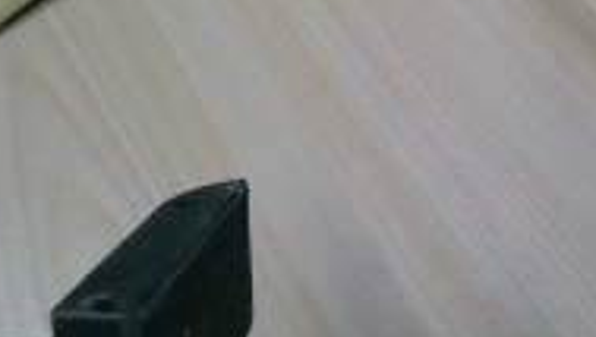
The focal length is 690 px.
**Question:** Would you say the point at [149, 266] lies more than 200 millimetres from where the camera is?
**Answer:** No

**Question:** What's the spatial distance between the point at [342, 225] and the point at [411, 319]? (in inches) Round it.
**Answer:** Somewhere around 1 inch.

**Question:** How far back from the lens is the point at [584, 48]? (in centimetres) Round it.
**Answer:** 16 centimetres, roughly.

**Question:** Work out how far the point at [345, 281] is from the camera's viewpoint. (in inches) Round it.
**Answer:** I'd say 6 inches.

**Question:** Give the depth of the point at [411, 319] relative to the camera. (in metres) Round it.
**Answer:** 0.14 metres or so.

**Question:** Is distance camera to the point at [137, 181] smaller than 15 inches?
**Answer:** Yes

